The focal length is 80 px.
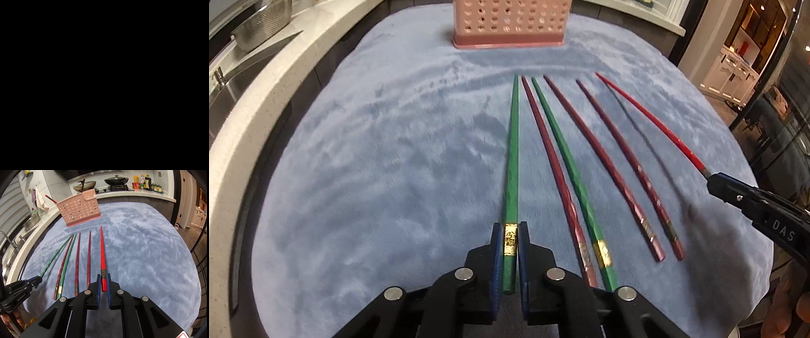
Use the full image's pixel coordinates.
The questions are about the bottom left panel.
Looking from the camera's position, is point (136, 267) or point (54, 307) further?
point (136, 267)

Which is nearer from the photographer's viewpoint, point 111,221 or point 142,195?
point 111,221

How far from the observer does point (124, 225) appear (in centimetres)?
25.8

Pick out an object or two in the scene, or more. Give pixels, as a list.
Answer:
- red chopstick [102,252]

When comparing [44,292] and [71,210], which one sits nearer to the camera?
[44,292]

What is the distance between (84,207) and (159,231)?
31.9 centimetres

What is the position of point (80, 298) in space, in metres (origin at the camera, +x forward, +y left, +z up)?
(0.064, 0.021, -0.038)

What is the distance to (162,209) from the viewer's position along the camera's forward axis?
2.147 feet

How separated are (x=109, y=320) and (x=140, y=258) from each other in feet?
0.48

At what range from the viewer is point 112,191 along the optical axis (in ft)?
2.21

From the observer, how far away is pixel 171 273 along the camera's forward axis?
0.434 feet

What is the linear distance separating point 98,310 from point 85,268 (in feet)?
0.34

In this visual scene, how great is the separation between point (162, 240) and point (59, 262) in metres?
0.32

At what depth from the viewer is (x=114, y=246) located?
21.4 cm

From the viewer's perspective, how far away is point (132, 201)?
0.66 metres

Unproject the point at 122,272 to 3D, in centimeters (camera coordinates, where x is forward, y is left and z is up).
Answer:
(16.6, -4.0, -3.3)

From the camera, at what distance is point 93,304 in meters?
0.06

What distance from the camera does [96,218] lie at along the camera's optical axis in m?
0.35
